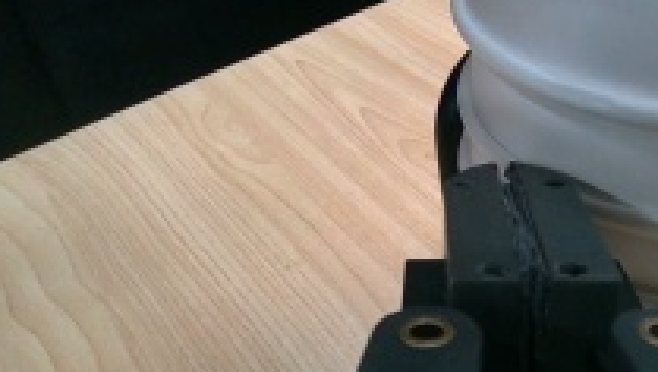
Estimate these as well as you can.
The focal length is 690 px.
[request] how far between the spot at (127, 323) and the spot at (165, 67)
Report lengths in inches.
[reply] 37.4 inches
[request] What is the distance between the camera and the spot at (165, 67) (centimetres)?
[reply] 118.3 centimetres
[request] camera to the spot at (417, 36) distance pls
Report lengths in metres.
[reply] 0.420 metres
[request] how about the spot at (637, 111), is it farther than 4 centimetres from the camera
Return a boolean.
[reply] true
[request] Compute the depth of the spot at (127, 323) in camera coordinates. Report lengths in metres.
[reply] 0.284 metres
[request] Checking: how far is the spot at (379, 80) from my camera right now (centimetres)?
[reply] 38.9 centimetres
